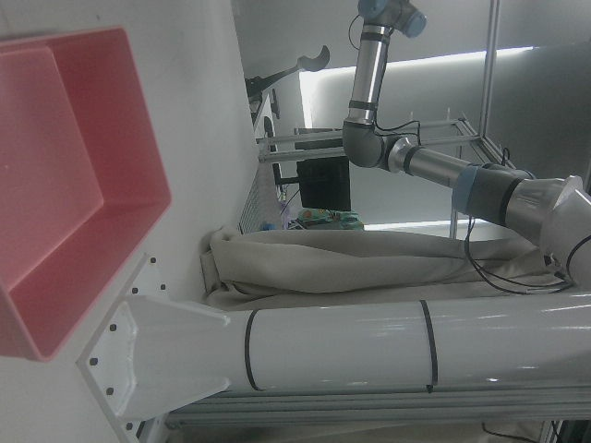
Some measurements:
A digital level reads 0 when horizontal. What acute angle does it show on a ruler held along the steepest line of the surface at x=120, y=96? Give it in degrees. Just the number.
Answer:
88
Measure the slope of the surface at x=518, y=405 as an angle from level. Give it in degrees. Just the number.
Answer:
86
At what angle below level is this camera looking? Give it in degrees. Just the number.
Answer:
7
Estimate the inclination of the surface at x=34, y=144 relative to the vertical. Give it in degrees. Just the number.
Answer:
89
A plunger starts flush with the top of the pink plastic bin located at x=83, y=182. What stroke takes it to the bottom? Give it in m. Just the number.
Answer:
0.097
